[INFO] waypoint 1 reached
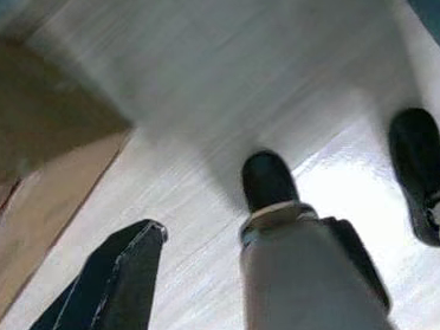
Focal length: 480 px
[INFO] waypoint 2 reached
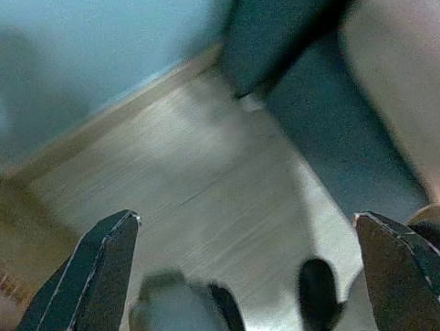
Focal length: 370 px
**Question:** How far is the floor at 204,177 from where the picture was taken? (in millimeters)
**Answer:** ~644 millimetres

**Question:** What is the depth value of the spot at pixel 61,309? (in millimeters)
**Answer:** ~68 millimetres

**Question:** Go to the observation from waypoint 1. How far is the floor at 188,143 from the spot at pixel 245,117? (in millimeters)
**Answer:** ~83 millimetres

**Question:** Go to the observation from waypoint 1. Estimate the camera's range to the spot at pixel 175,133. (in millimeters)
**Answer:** ~644 millimetres

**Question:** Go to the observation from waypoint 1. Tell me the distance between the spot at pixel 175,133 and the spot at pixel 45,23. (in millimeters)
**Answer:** ~199 millimetres

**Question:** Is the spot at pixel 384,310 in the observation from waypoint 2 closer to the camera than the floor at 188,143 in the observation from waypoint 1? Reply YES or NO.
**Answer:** YES

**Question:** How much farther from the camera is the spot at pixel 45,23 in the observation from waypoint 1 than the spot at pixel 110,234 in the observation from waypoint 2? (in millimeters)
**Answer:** 523 millimetres

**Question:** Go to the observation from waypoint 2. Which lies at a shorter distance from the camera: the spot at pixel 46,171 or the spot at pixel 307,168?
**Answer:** the spot at pixel 46,171

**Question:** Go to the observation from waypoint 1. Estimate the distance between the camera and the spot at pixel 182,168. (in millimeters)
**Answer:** ~653 millimetres

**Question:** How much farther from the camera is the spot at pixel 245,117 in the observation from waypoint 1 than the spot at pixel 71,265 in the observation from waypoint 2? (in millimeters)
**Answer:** 549 millimetres

